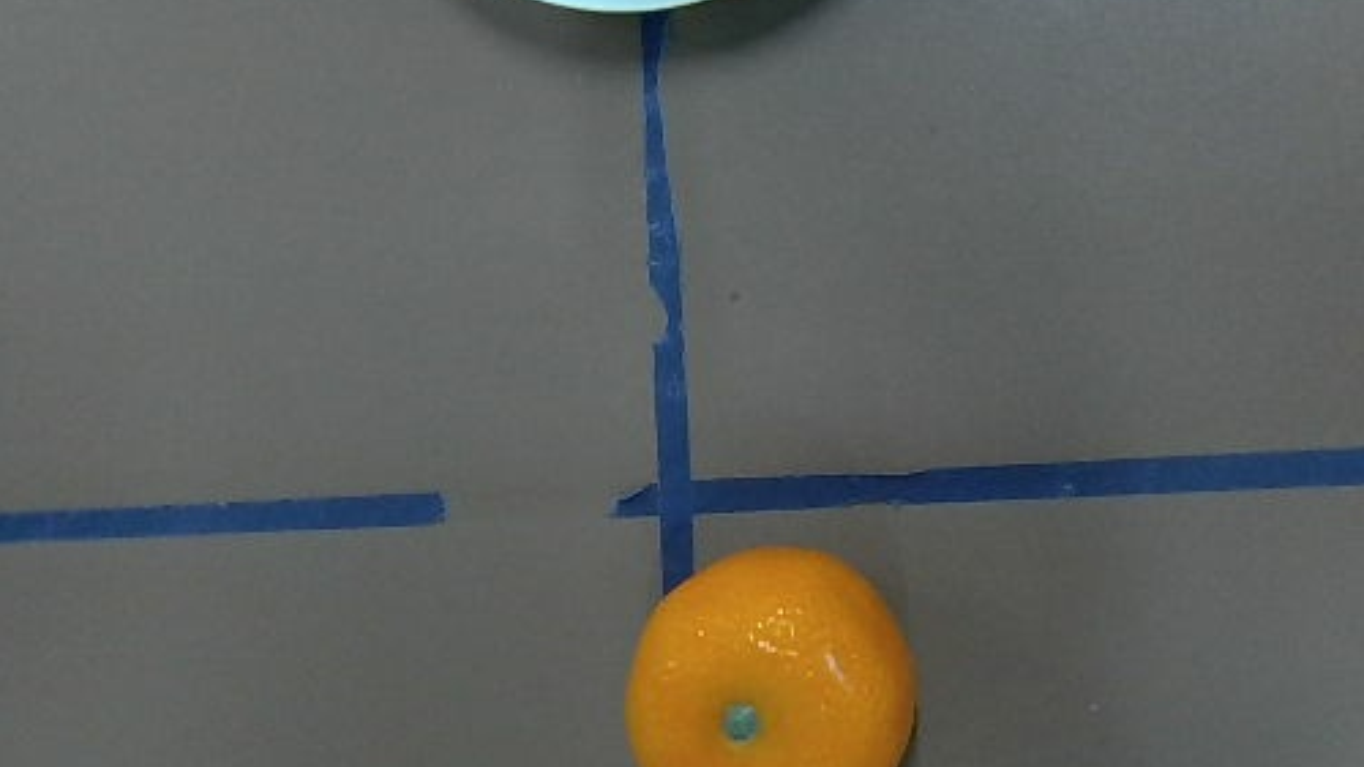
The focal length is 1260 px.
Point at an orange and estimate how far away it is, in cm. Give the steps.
Location: (773, 672)
Edge pixels: (634, 661), (909, 730)
Span in pixels = √((909 − 634)² + (730 − 661)²) = 284 px
Physical span ≈ 7.1 cm
Depth = focal length × physical span ÷ span in pixels = 1260 × 7.1 ÷ 284 = 31.5 cm
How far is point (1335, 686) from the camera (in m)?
0.33
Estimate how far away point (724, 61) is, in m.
0.37
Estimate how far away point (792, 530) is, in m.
0.36
